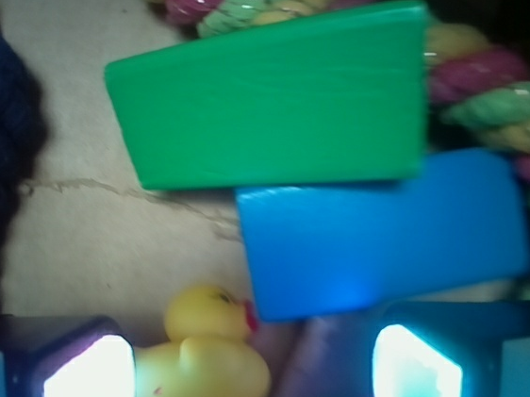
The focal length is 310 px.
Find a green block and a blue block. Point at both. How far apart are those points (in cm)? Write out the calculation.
Green block: pixel (315, 98), depth ~ 6.0 cm
Blue block: pixel (338, 248), depth ~ 6.9 cm
Difference in the image plane ~ 3.1 cm
Depth difference = 6.9 - 6.0 = 0.9 cm
Total distance = sqrt(difference in the image plane**2 + depth difference**2) = sqrt(3.1**2 + 0.9**2) = 3.2 cm
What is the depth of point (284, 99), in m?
0.062
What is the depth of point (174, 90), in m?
0.066
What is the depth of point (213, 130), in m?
0.068
